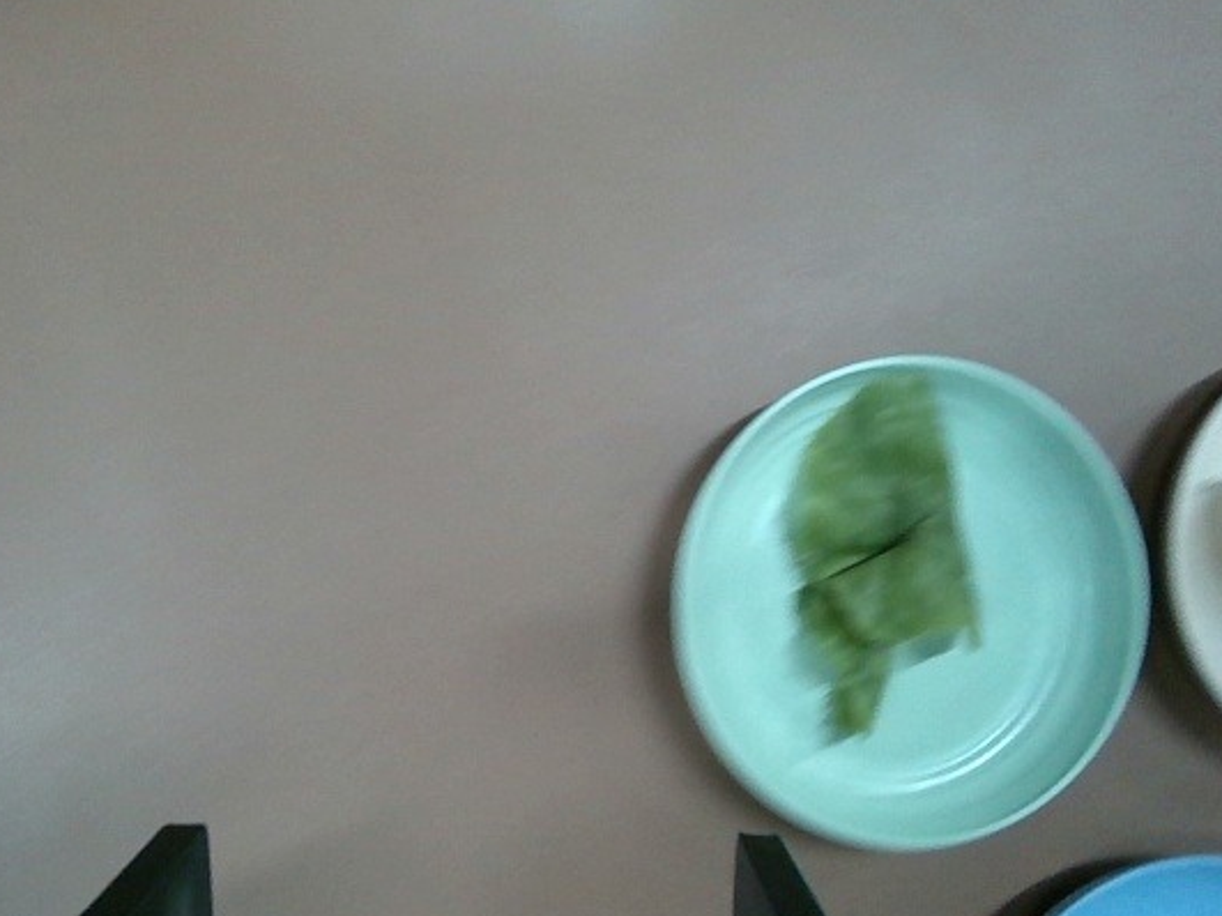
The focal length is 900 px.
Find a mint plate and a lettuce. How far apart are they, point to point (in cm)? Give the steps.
Mint plate: at (1055, 574), depth ≈ 38.0 cm
Lettuce: at (884, 546), depth ≈ 36.5 cm
Offset across the image ≈ 8.1 cm
Depth offset = 38.0 − 36.5 = 1.5 cm
Distance = √(offset across the image² + depth offset²) = √(8.1² + 1.5²) = 8.2 cm
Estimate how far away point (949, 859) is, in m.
0.381
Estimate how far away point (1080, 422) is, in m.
0.391
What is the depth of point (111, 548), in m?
0.351
